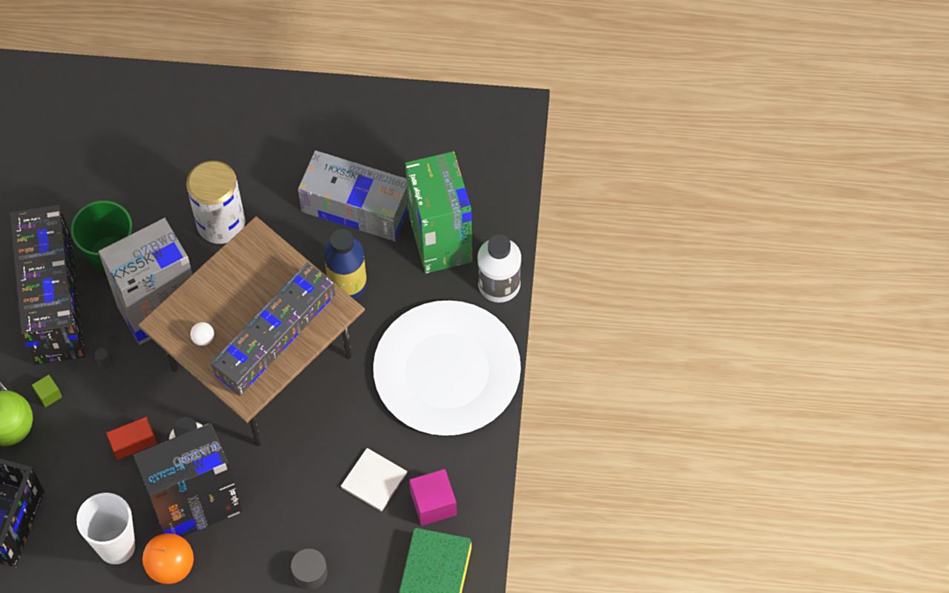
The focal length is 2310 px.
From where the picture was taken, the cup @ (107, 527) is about 294 cm away.
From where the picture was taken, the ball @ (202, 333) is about 289 cm away.
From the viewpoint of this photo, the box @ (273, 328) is 288 cm away.
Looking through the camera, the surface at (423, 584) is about 289 cm away.
